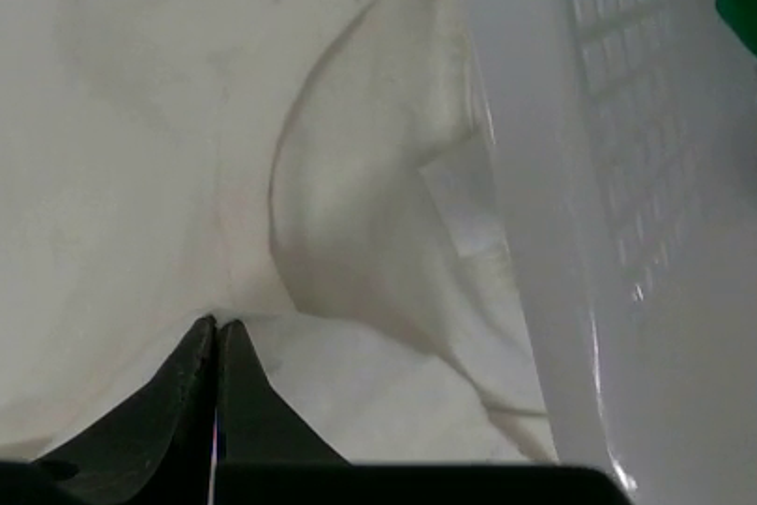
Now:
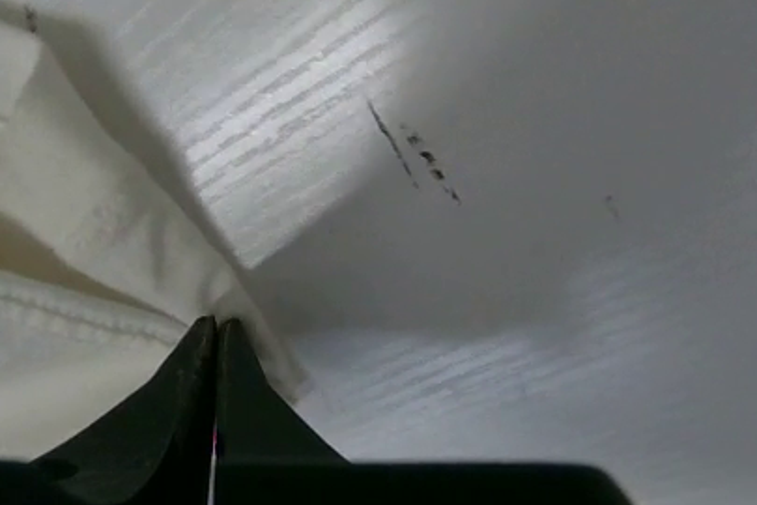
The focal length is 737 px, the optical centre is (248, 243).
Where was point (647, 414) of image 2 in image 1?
out of view
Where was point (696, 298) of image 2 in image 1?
out of view
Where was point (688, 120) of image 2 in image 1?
out of view
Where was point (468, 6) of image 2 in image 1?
out of view
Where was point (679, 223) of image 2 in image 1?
out of view
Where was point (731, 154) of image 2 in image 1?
out of view
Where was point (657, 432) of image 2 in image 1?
out of view
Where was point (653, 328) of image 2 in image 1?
out of view
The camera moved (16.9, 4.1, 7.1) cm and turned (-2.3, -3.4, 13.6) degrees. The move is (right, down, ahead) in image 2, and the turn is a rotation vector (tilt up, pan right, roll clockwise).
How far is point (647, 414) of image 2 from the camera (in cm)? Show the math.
In image 1: out of view, so can't triangulate
Depth: about 12.7 cm
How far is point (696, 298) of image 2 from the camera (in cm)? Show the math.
In image 1: out of view, so can't triangulate
Depth: about 11.5 cm
